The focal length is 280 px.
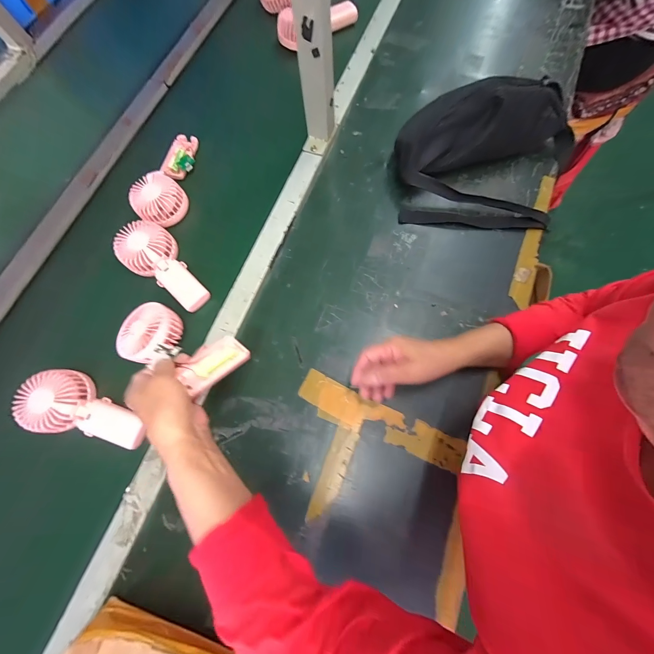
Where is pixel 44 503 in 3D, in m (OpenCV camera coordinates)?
(-0.678, 0.422, 0.665)

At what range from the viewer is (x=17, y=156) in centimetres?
67.4

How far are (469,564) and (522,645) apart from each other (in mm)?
59

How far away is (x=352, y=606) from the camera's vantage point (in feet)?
0.751

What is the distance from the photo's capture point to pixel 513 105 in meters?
0.416

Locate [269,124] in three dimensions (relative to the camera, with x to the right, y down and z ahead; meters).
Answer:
(-0.127, -0.445, 0.609)

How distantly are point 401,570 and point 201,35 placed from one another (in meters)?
1.043

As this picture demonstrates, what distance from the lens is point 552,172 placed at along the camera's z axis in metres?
0.473

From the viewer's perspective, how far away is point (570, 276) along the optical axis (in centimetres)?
114.3

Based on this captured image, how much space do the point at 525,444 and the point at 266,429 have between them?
307 millimetres

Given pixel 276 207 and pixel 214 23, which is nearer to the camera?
pixel 276 207

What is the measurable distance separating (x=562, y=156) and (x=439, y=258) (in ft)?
0.977

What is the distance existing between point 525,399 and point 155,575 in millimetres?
482

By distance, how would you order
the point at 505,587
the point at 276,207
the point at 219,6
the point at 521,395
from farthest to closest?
the point at 219,6, the point at 276,207, the point at 521,395, the point at 505,587

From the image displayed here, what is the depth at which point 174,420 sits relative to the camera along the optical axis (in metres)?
0.260

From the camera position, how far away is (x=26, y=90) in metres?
0.626

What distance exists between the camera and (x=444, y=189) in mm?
452

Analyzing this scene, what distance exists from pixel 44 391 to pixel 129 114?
0.573 metres

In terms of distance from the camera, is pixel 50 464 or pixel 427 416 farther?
pixel 50 464

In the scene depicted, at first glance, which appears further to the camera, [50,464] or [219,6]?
[50,464]

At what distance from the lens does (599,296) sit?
33.7cm

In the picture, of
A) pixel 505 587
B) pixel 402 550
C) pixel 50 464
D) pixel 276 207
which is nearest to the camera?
pixel 505 587

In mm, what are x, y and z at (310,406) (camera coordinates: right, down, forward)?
(-24, 116, 402)
